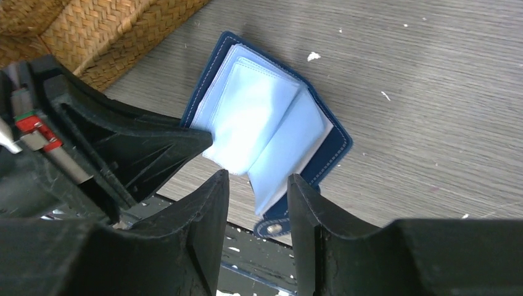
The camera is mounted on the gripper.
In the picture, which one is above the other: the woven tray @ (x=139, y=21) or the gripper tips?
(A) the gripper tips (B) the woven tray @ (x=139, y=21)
B
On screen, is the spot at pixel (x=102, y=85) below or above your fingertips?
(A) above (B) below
A
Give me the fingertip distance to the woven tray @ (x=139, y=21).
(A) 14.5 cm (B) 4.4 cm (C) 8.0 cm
A
